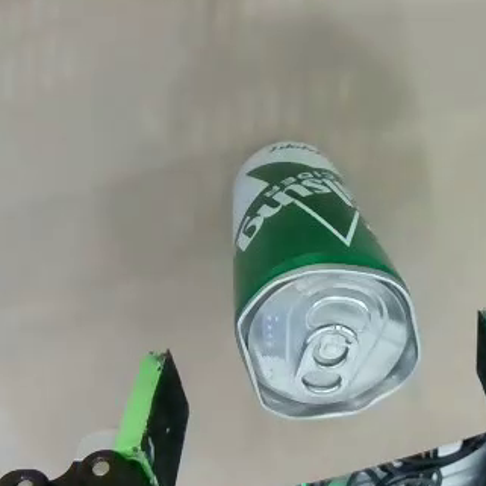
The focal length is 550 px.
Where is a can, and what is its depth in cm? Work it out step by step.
Position in the image: (324, 306)
Endpoints: (234, 290), (391, 266)
Apparent size = sqrt((391 - 234)^2 + (290 - 266)^2) = 159 px
Physical size ≈ 4.5 cm
Depth = focal length * physical size / apparent size = 550 * 4.5 / 159 = 15.6 cm
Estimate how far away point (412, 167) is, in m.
0.28
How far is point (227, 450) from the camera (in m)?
0.33
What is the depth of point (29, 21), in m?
0.23
